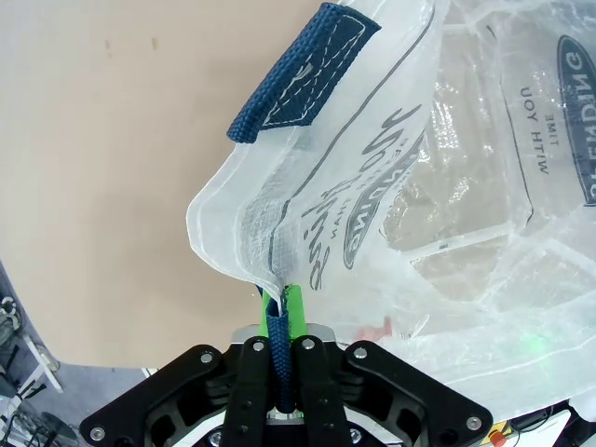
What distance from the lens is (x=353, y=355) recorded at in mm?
106

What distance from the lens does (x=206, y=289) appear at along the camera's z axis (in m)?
0.375

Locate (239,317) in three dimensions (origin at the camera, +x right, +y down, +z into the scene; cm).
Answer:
(-6.0, 10.2, 38.7)

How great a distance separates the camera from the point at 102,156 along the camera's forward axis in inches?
12.72

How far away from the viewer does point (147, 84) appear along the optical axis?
0.300m

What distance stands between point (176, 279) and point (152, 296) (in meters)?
0.043

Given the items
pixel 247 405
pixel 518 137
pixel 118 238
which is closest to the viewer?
pixel 247 405

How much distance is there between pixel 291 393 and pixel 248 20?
31.5 centimetres

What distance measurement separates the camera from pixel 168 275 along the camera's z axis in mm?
369

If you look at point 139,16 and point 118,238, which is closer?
point 139,16

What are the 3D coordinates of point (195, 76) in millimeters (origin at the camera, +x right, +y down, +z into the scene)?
(-94, -151, 299)

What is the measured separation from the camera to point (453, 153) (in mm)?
304

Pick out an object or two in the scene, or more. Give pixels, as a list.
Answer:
- navy strap [299,75]

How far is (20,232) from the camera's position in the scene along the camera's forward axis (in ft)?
1.147

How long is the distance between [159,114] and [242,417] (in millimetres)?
310

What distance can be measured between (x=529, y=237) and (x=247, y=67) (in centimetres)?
33.5

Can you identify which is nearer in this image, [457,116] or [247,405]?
[247,405]

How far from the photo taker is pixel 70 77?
0.292 m
